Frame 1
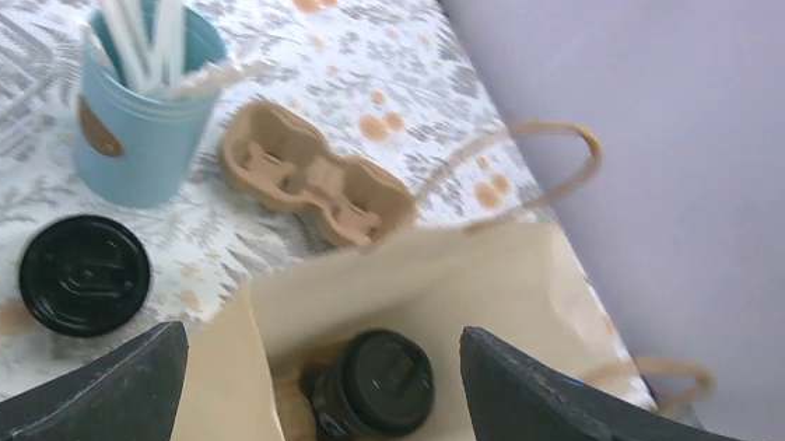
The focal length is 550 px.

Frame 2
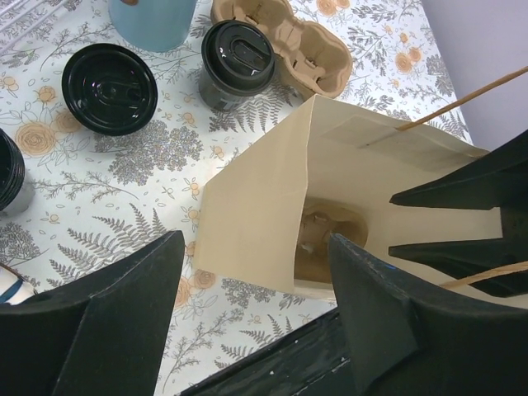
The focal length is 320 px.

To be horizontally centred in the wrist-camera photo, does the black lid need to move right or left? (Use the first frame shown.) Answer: right
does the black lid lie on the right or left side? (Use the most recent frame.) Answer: left
